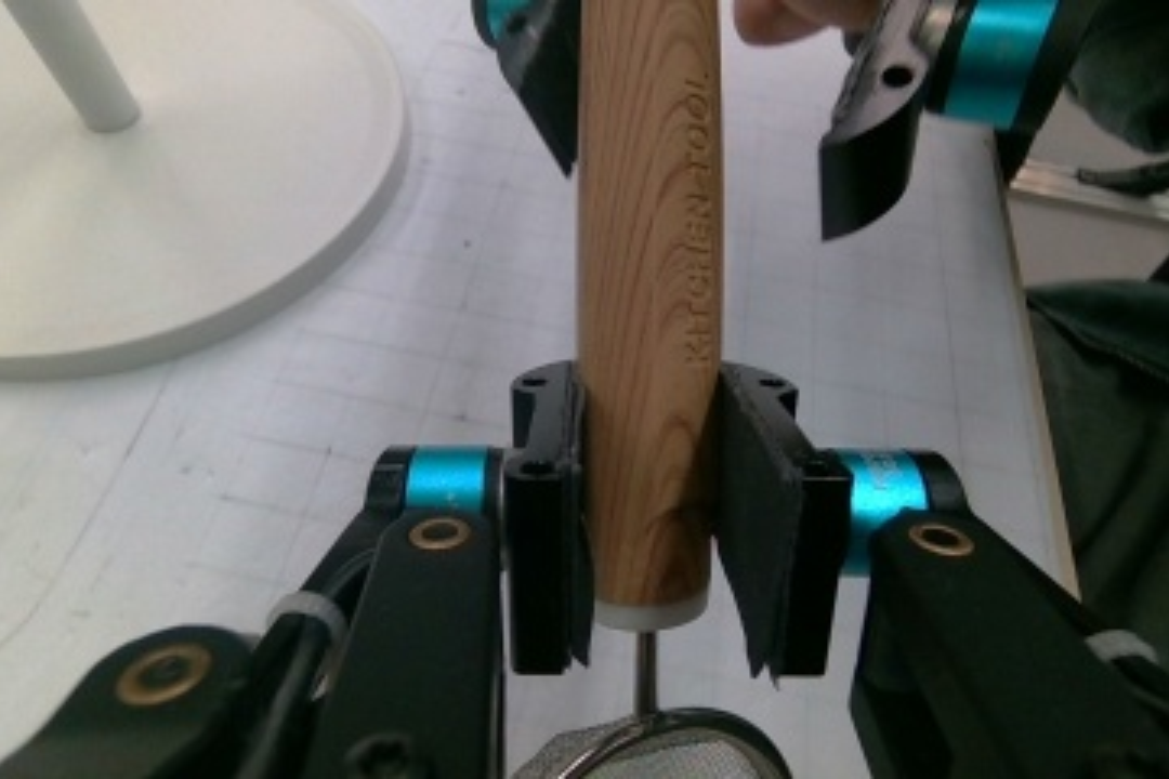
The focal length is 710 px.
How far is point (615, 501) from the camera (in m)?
0.094
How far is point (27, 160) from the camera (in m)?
0.241
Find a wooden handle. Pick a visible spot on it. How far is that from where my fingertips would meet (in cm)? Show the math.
Where the fingertips would meet: at (638, 435), depth ≈ 11.4 cm
Wooden handle: at (651, 56), depth ≈ 9.6 cm
Ahead = object depth − fingertip depth = 9.6 − 11.4 = -1.8 cm
Right of the fingertips ≈ 0.0 cm
Down from the fingertips ≈ -5.3 cm
Distance = √(ahead² + right² + down²) = √((-1.8)² + 0.0² + (-5.3)²) = 5.6 cm
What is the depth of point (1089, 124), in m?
1.282
